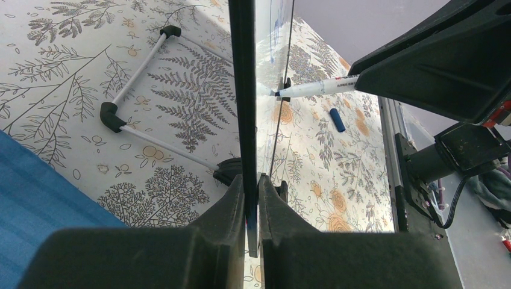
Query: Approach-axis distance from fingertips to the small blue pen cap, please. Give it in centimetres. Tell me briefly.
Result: Approximately 24.6 centimetres.
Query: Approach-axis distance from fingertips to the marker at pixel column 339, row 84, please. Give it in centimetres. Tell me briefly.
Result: Approximately 6.4 centimetres.
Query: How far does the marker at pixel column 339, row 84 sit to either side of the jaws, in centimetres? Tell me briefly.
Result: Roughly 5.8 centimetres right for the marker at pixel column 339, row 84.
